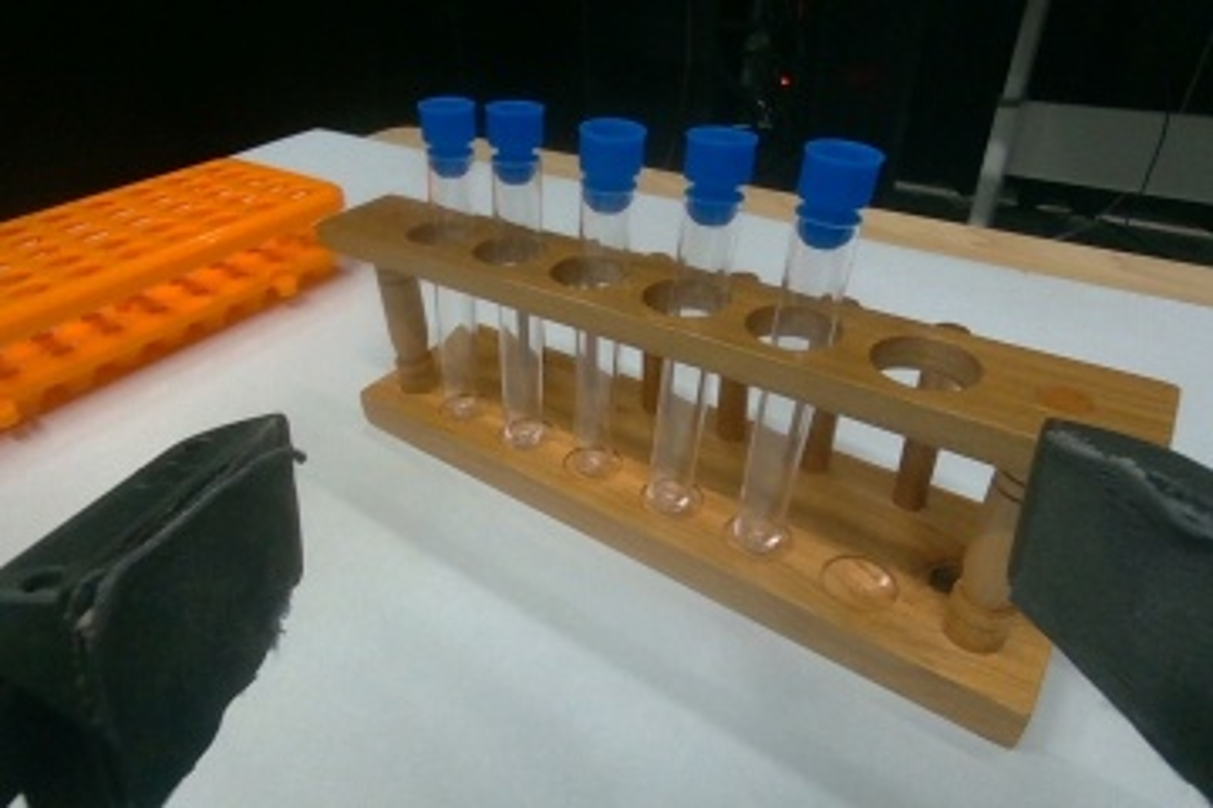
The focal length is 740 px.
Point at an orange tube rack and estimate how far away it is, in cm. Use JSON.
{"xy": [21, 311], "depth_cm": 29.5}
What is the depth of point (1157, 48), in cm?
150.6
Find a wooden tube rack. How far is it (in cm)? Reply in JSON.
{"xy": [881, 590], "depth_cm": 19.7}
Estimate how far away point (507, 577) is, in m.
0.228
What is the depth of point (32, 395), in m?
0.309
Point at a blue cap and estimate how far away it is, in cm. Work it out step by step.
Position in the image: (719, 146)
Edges: (686, 172), (750, 179)
Apparent size = √((750 - 686)² + (179 - 172)²) = 64 px
Real size ≈ 1.5 cm
Depth = focal length × real size / apparent size = 740 × 1.5 / 64 = 17.3 cm
